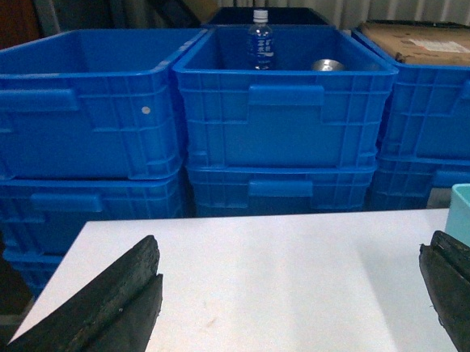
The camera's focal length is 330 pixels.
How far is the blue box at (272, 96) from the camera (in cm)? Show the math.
Real span: about 29.1 cm
Endpoints: (183, 96), (386, 97)
Span in the image = sqrt((386 - 183)^2 + (97 - 96)^2) = 203 px
Distance = focal length * real span / span in the image = 330 * 29.1 / 203 = 47.3 cm
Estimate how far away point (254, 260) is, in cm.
43.2
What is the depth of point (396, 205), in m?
0.61
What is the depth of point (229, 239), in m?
0.46
